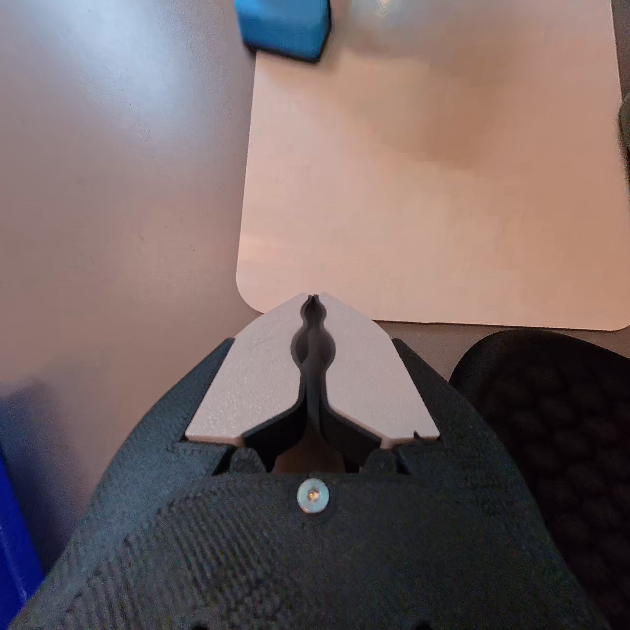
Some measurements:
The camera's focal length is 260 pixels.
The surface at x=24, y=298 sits 14.6 cm from the camera.
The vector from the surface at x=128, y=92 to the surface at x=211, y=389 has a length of 20.0 cm.
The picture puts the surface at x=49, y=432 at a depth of 13.8 cm.
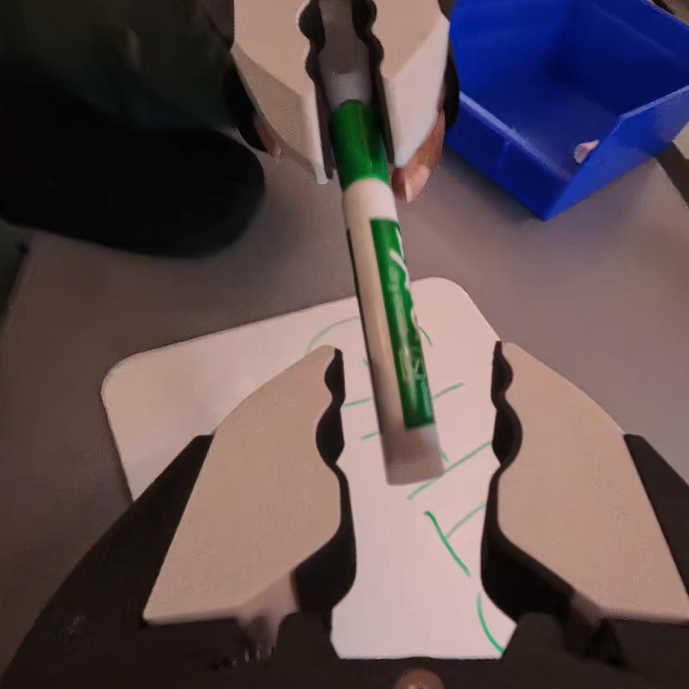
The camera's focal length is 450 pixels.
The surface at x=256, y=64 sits 15.3 cm from the camera.
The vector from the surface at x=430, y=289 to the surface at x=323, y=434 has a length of 24.5 cm.
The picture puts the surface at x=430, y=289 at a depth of 32.5 cm.
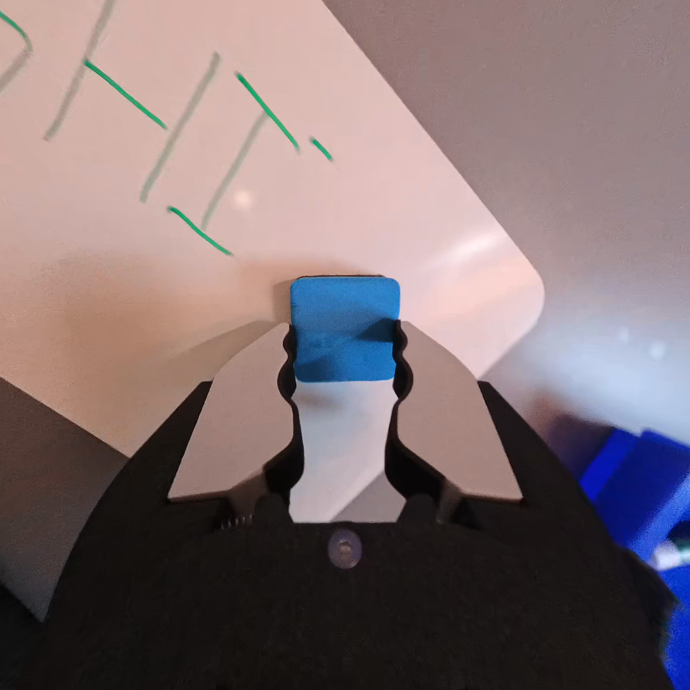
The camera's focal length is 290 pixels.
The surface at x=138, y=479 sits 6.4 cm from the camera.
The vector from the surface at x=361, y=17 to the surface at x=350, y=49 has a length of 1.3 cm.
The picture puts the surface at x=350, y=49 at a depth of 12.7 cm.
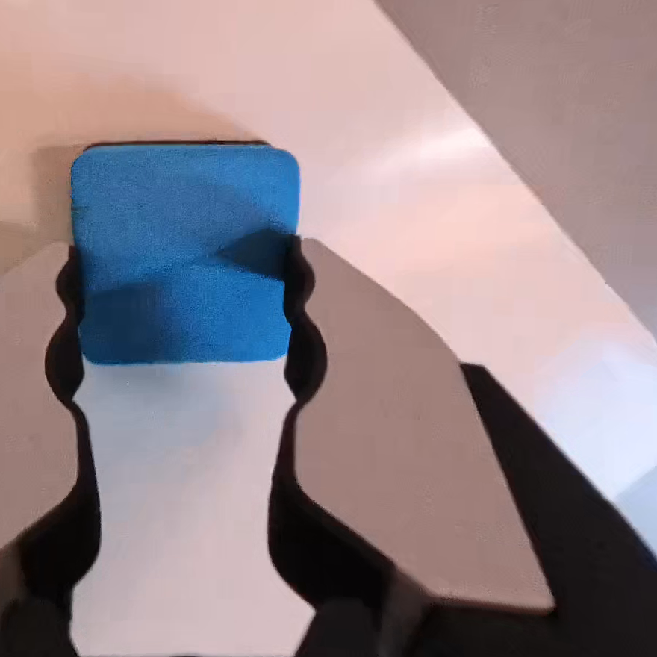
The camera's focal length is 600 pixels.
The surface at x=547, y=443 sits 8.9 cm from the camera.
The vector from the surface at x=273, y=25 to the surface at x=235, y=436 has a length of 10.9 cm.
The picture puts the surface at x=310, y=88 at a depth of 14.8 cm.
